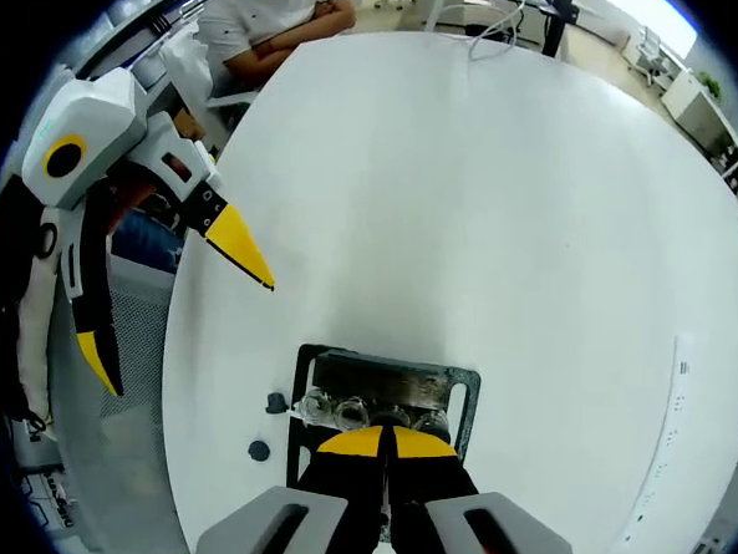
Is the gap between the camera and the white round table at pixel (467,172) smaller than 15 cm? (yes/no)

No.

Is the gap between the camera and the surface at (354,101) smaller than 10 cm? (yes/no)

No.

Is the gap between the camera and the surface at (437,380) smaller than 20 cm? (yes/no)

Yes.

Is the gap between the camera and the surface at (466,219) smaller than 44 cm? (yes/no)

Yes.

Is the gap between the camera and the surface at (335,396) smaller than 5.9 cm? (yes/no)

No.

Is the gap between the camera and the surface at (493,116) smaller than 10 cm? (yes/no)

No.

